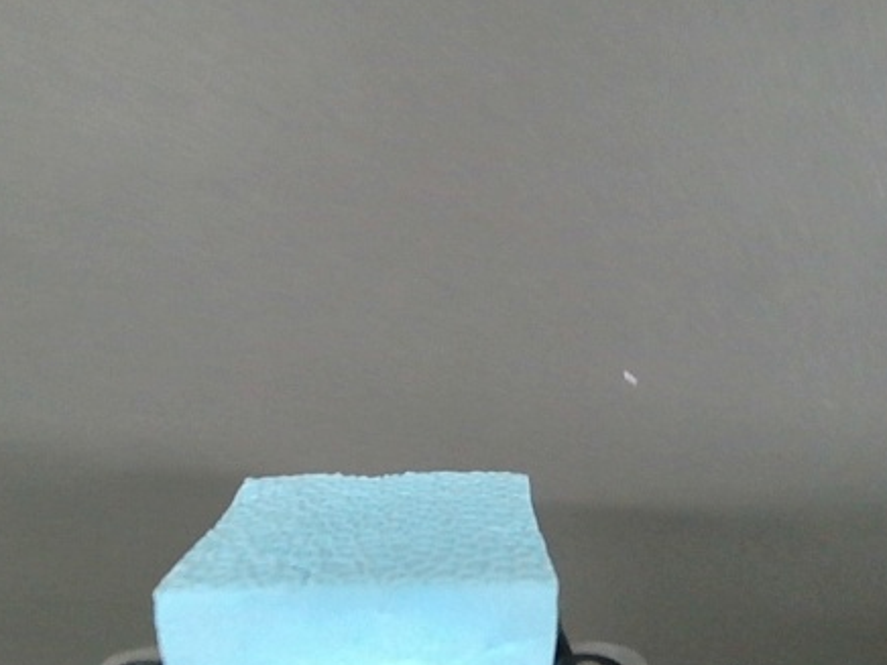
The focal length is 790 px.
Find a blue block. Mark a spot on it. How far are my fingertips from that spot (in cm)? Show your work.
Where the fingertips would meet: pixel (386, 640), depth ≈ 16.4 cm
Blue block: pixel (359, 588), depth ≈ 10.8 cm
Forward = object depth - fingertip depth = 10.8 - 16.4 = -5.6 cm
Right of the fingertips ≈ 0.0 cm
Down from the fingertips ≈ -2.8 cm
Total distance = √(forward² + right² + down²) = √((-5.6)² + 0.0² + (-2.8)²) = 6.3 cm
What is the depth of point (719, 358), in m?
0.29
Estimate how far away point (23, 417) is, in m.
0.30
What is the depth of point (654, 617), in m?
0.30
